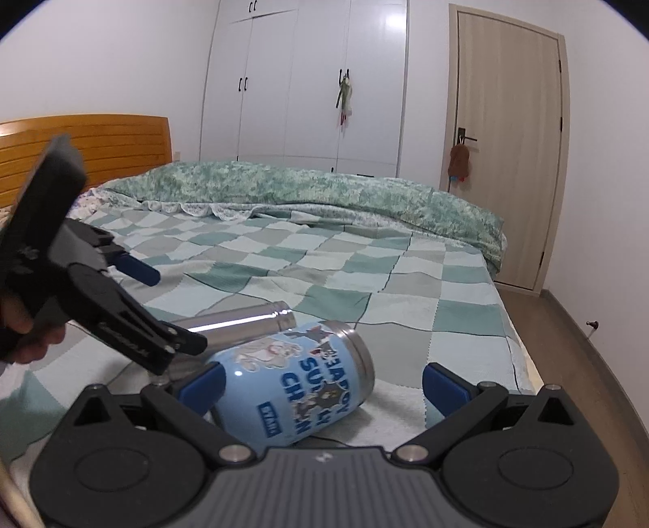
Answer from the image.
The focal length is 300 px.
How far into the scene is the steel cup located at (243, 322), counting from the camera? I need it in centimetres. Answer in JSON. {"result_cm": 27.8}
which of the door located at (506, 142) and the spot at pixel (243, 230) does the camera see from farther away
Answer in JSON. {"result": "door located at (506, 142)"}
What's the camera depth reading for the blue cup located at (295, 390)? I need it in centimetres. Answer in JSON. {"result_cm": 18.5}
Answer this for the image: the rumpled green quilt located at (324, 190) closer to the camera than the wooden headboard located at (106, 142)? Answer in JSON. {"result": true}
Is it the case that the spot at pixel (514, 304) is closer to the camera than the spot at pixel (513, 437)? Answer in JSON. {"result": false}
